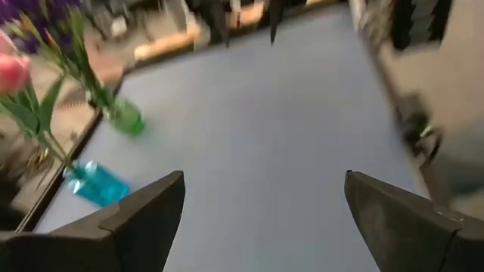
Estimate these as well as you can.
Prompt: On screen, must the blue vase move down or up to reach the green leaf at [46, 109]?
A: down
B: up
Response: B

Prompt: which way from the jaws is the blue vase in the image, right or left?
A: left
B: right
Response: A

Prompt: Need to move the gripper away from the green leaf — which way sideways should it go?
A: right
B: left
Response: A

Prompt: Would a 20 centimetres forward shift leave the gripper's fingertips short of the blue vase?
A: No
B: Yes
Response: B

